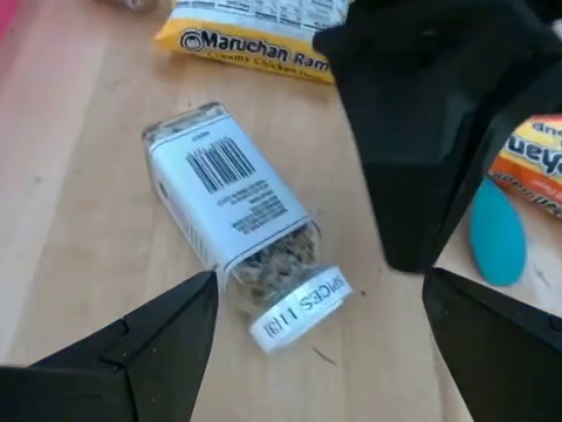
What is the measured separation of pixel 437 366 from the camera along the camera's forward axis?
18.0cm

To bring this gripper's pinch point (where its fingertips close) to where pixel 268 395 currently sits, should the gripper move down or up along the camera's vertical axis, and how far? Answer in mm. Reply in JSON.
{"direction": "down", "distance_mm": 59}

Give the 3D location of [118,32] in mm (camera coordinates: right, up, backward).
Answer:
(-104, 115, -243)

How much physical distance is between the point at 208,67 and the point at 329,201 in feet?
0.384

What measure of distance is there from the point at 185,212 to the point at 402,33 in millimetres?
100

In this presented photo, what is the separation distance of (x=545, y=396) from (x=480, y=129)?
0.249 ft

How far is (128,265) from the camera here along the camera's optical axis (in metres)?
0.176

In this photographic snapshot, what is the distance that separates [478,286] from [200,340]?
6.7cm

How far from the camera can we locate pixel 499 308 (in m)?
0.077

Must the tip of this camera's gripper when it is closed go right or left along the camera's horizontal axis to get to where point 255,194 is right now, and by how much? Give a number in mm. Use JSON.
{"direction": "left", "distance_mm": 21}

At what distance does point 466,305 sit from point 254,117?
6.91 inches

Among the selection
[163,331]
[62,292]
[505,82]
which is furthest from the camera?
[62,292]

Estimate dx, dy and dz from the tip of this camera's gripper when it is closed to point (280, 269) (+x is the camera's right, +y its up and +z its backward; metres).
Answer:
(-0.011, -0.002, -0.034)

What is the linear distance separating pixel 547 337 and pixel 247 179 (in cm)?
11.5

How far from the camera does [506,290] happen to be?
0.207 meters

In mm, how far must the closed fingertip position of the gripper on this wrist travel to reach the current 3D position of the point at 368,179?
38

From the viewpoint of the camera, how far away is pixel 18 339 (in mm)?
153

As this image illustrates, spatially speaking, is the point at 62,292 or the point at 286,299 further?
the point at 62,292

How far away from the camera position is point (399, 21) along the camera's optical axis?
9.5cm

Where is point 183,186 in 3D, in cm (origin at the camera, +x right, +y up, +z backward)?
(-3.9, 1.0, -15.2)

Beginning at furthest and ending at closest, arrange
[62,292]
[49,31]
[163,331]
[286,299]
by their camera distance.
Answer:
[49,31]
[62,292]
[286,299]
[163,331]

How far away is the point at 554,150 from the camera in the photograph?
0.215 metres

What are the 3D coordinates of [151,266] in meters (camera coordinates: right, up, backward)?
(-0.061, -0.026, -0.177)

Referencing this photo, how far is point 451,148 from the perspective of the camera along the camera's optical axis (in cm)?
10.6

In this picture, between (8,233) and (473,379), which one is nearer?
(473,379)

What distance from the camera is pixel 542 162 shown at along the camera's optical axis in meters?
0.212

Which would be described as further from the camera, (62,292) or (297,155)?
(297,155)
